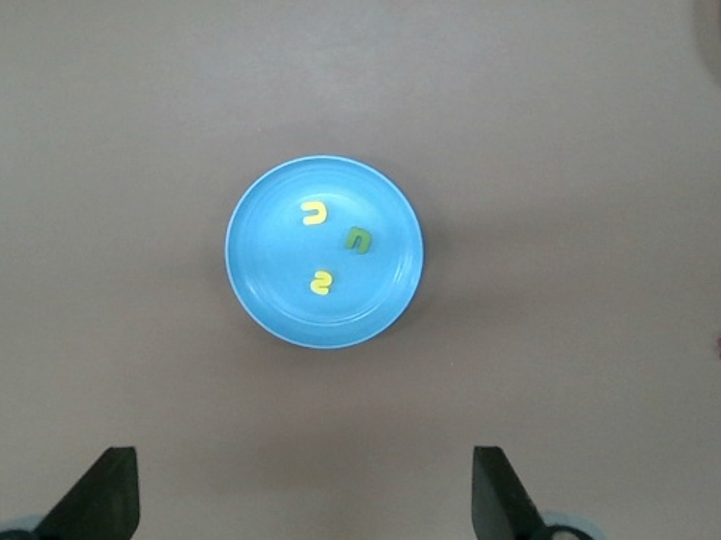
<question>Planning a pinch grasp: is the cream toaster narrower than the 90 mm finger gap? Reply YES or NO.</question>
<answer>no cream toaster in this image</answer>
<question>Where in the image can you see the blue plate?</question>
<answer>(265, 305)</answer>
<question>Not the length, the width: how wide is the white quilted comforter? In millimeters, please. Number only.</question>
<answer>not in this picture</answer>
